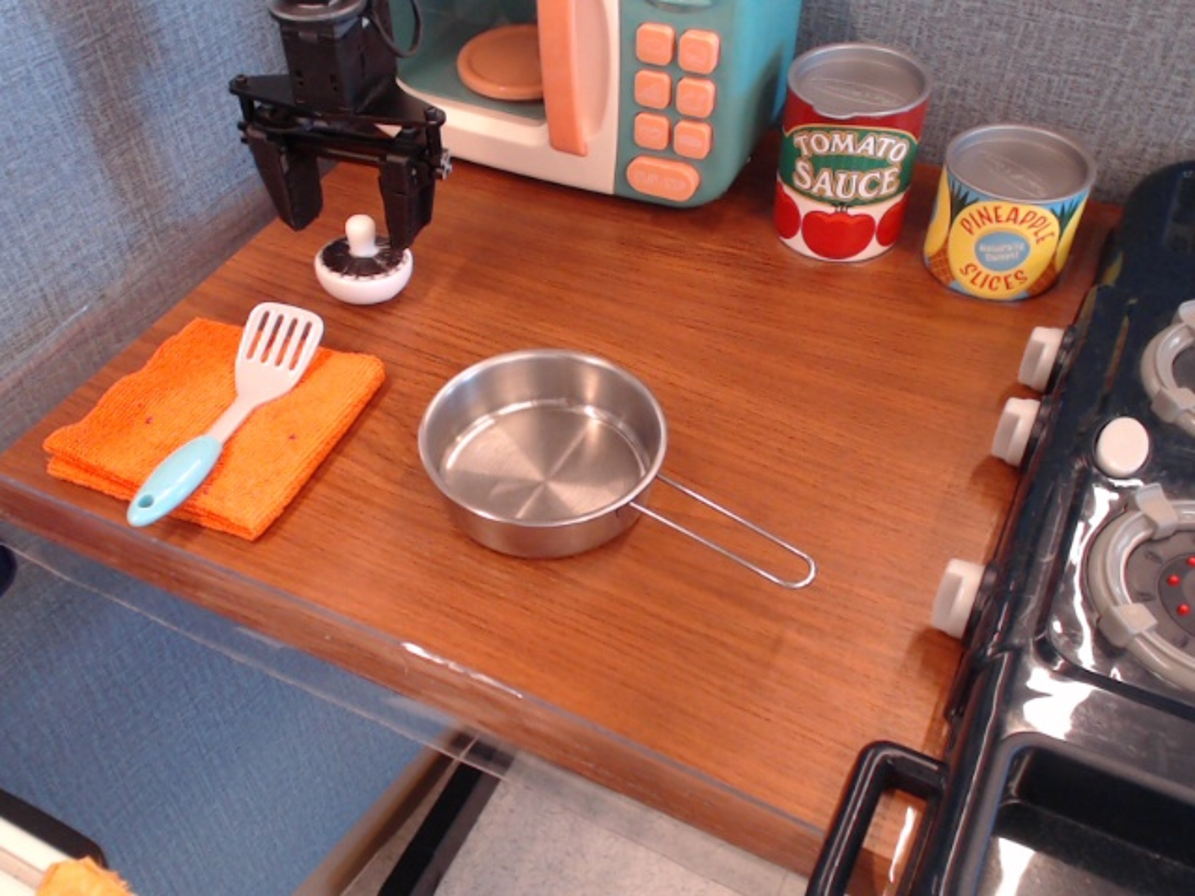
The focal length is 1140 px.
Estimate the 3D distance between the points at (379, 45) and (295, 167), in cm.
7.3
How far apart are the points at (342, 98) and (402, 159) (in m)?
0.04
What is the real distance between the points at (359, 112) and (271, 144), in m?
0.05
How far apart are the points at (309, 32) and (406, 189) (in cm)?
7.4
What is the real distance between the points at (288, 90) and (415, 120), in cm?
6.5
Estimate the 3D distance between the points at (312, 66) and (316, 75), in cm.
0.4
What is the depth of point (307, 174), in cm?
53.7
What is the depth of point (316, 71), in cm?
47.5
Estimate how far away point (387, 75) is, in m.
0.51
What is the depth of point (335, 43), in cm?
46.2
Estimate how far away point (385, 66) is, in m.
0.50
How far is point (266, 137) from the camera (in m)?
0.51
